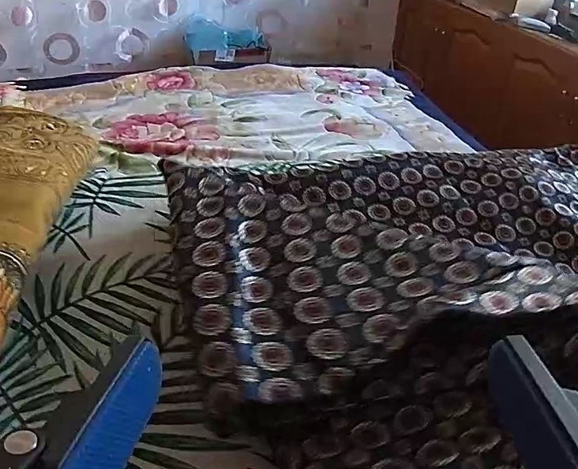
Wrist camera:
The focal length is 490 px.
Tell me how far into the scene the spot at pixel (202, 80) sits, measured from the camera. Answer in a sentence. The depth is 134 centimetres.
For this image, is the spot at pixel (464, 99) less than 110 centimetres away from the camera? Nope.
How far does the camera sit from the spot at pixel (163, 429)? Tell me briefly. About 20 centimetres.
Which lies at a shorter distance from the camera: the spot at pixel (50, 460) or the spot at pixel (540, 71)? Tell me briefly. Looks like the spot at pixel (50, 460).
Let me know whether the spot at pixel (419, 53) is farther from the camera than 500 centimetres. Nope.
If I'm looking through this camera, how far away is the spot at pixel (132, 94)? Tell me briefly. About 122 centimetres from the camera.
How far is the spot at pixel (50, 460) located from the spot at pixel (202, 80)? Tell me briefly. Just about 137 centimetres.
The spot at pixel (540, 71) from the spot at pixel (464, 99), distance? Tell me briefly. Straight line: 39 centimetres.
